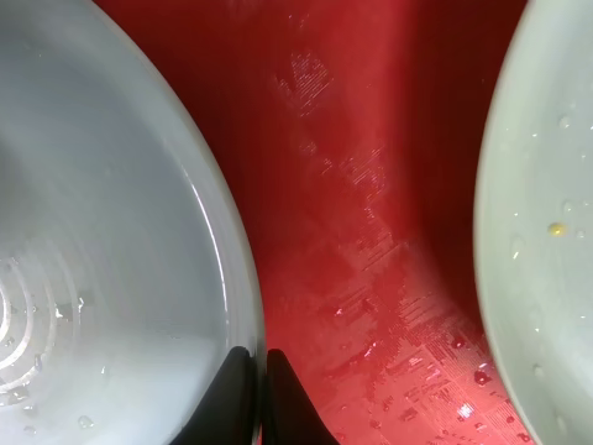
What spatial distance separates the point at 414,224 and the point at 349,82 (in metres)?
0.037

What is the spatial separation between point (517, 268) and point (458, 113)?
0.037 metres

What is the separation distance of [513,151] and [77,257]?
0.108 metres

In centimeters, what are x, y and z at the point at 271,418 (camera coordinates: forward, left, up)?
(6.5, 0.4, -3.2)

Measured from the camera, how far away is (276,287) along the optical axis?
4.10 inches

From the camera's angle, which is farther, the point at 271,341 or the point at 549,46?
the point at 271,341

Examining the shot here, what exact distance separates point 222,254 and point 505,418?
0.085m

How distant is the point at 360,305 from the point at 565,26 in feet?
0.240

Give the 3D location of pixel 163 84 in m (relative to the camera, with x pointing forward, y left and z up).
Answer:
(0.091, 0.031, 0.032)

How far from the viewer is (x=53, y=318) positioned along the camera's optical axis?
0.346 feet

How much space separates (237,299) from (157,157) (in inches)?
1.62

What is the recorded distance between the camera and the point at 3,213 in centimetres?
9.9

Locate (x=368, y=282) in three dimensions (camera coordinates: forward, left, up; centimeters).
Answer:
(10.3, -1.8, -1.5)

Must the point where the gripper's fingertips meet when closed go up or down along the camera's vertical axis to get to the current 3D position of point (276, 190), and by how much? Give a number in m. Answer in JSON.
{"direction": "up", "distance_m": 0.042}

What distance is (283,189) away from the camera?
98 millimetres

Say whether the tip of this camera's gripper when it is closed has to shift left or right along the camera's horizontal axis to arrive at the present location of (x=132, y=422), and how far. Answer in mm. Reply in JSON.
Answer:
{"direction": "left", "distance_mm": 38}

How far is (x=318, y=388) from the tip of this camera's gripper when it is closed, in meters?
0.025

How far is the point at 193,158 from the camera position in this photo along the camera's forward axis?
3.73 inches

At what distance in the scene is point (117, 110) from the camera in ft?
0.300

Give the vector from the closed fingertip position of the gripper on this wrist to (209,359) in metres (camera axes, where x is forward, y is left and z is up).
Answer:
(0.013, 0.014, -0.003)

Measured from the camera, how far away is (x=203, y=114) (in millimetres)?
95

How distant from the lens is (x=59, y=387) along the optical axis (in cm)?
11.0

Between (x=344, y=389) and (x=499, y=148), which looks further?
(x=344, y=389)

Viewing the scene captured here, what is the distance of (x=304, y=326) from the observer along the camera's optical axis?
4.19 inches

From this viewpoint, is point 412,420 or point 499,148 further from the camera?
point 412,420
